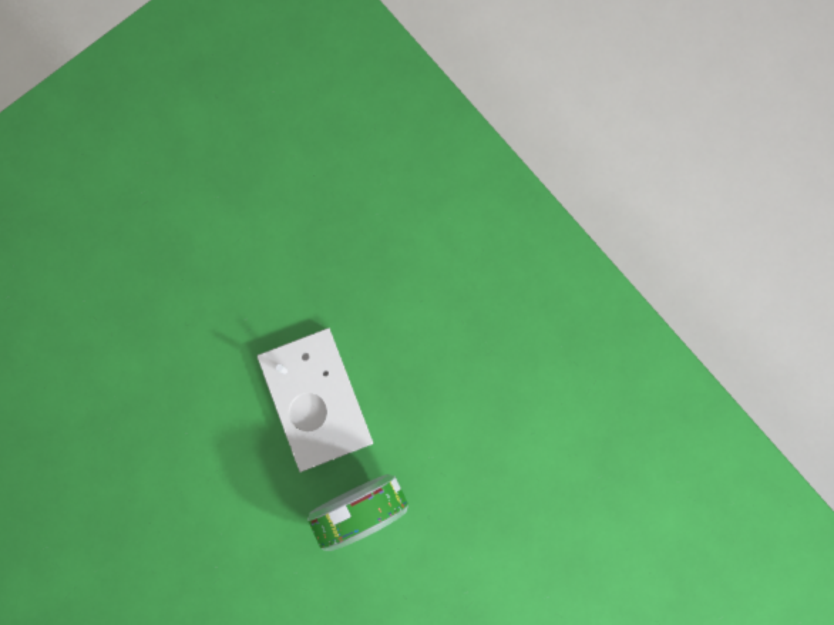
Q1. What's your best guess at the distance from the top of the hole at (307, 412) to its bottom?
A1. 0.5 inches

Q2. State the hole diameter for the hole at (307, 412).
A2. 1.4 inches

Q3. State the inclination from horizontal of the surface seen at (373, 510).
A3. 21°

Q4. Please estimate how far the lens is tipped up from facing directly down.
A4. 9°

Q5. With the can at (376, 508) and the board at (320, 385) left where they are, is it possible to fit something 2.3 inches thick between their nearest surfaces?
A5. No

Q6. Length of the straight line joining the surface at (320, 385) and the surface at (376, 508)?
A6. 5.3 inches

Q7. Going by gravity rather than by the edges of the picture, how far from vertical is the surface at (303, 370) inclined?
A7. 90°

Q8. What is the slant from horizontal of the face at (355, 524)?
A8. 5°

